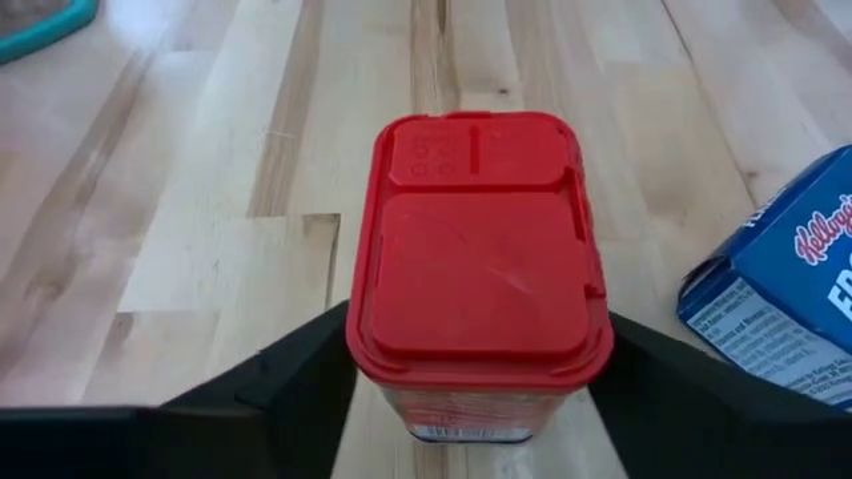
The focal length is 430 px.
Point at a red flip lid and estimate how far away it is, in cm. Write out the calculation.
Position in the image: (473, 253)
Endpoints: (358, 252), (597, 252)
Apparent size = 597 - 358 = 239 px
True size ≈ 4.6 cm
Distance from the camera = focal length * true size / apparent size = 430 * 4.6 / 239 = 8.3 cm
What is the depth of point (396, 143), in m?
0.097
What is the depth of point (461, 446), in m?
0.138
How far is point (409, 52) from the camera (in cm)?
24.7
